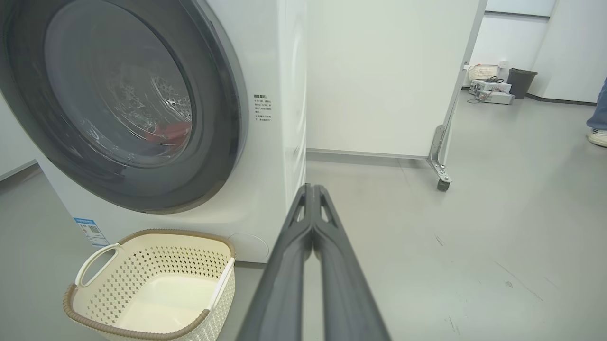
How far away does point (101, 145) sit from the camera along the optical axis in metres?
0.430

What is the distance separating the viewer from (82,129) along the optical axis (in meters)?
0.422

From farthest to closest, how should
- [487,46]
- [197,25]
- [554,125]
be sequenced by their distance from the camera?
[487,46]
[554,125]
[197,25]

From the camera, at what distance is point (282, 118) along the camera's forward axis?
40.5 cm

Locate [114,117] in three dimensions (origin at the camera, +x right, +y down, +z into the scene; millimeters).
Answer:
(-357, -142, 431)

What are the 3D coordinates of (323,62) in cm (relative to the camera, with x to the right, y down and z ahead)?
(8.6, -53.1, 94.6)

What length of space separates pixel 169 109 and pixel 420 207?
884mm

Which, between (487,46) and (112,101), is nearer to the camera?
(112,101)

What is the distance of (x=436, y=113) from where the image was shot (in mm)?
1022

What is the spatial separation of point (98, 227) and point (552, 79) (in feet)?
15.721

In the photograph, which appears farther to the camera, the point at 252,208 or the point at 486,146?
the point at 486,146

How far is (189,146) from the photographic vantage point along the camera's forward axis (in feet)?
1.341

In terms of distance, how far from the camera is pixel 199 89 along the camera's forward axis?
1.150 ft

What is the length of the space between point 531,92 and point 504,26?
1.029 metres

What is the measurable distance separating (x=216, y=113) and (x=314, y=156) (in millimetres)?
947

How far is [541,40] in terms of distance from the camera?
117.72 inches

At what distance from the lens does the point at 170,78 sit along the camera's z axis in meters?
0.386

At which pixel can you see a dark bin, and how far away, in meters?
[521, 78], 3.072 meters
